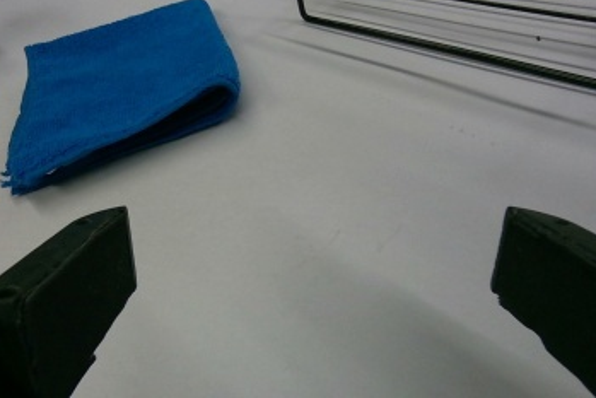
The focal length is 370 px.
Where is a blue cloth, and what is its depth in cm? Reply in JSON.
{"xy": [134, 84], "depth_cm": 25.2}
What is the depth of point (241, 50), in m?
0.273
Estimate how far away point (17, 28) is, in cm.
40.4
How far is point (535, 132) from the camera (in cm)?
17.1
